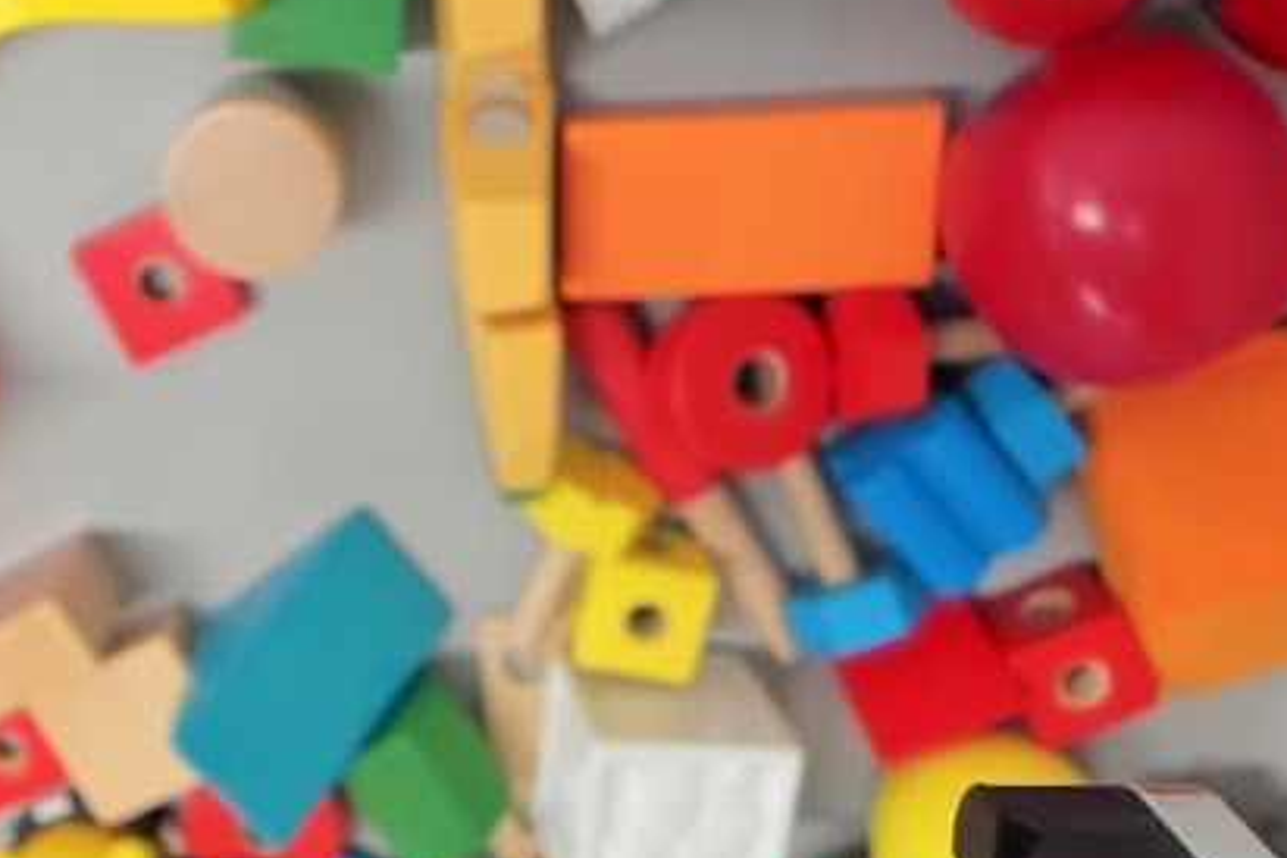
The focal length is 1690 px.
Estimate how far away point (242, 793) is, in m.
0.402
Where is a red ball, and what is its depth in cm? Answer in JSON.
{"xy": [1131, 201], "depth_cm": 34.3}
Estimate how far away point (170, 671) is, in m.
0.434
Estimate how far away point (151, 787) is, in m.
0.446
